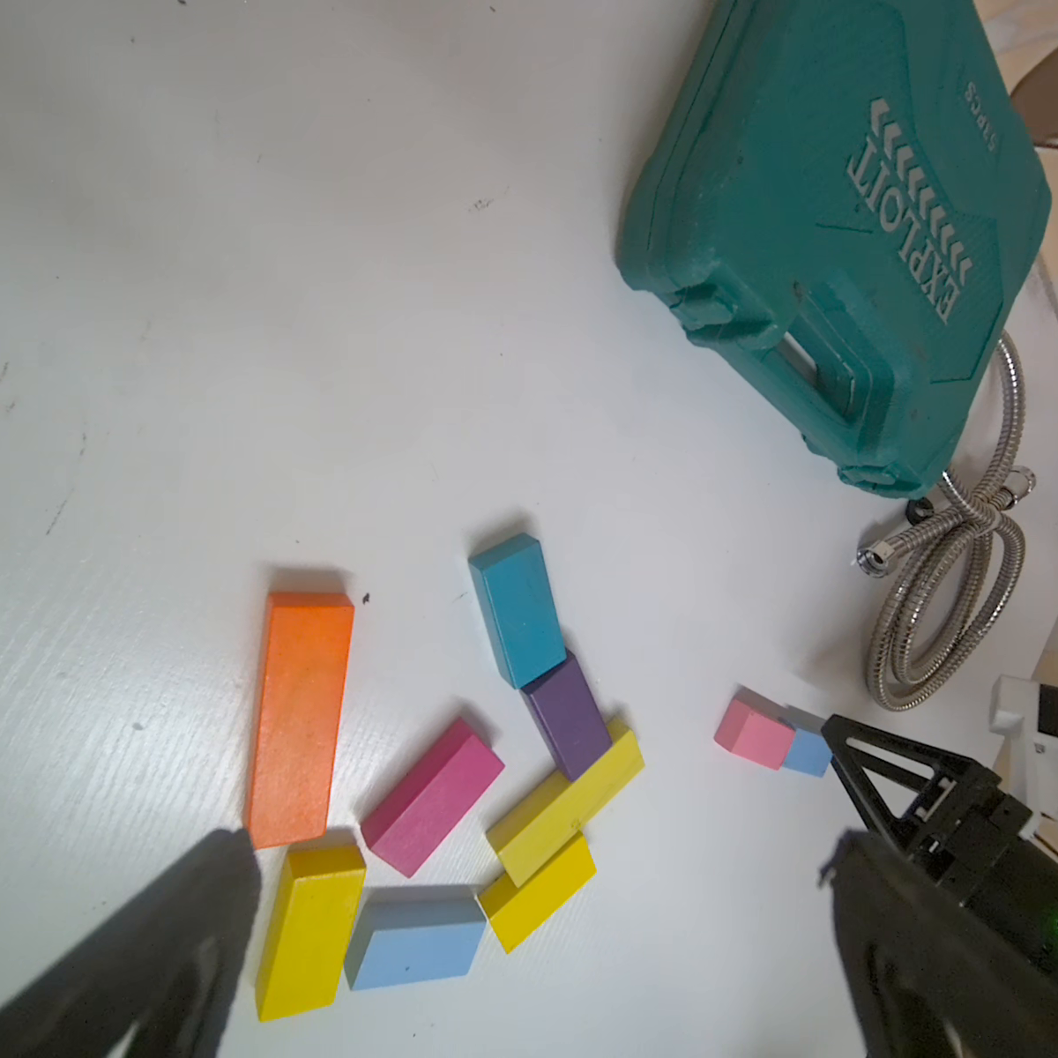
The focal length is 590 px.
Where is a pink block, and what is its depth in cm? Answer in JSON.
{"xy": [454, 773], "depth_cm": 26.0}
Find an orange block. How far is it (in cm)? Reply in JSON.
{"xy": [308, 637], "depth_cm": 21.1}
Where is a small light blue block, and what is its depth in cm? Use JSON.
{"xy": [513, 589], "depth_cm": 25.4}
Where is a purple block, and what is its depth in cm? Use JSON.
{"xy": [560, 696], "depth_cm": 28.5}
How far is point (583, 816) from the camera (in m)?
0.315
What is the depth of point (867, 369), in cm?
30.5
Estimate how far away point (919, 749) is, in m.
0.367
